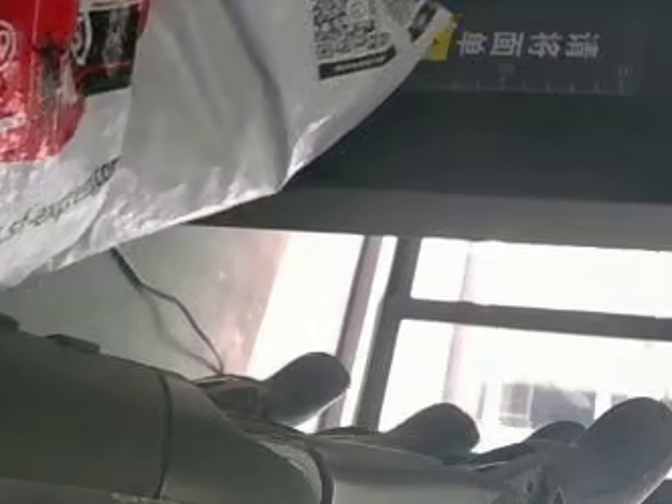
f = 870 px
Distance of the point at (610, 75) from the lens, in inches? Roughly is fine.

13in

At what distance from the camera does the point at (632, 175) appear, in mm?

307mm

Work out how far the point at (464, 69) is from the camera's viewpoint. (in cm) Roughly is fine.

35cm

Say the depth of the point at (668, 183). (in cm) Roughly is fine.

30cm

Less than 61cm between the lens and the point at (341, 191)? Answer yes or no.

yes

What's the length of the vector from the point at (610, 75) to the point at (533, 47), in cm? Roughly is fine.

4cm

